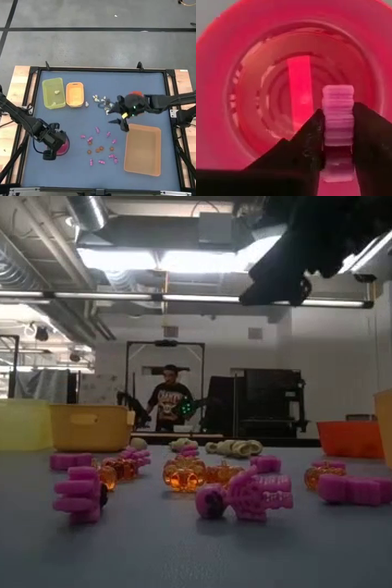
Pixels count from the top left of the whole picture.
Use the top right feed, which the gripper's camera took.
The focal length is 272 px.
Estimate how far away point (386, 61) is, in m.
0.147
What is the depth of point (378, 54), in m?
0.149
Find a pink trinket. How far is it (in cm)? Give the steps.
Pixel: (338, 115)
Edge pixels: (338, 85), (338, 182)
Apparent span = 182 − 85 = 97 px
True span ≈ 3.4 cm
Distance = focal length × true span ÷ apparent span = 272 × 3.4 ÷ 97 = 9.5 cm
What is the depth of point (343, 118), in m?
0.094
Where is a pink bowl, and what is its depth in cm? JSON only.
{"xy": [315, 74], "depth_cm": 15.8}
